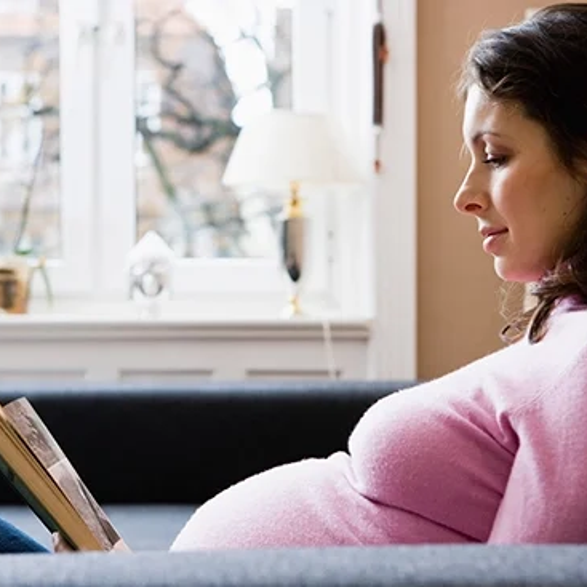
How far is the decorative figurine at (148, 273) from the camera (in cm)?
361.3
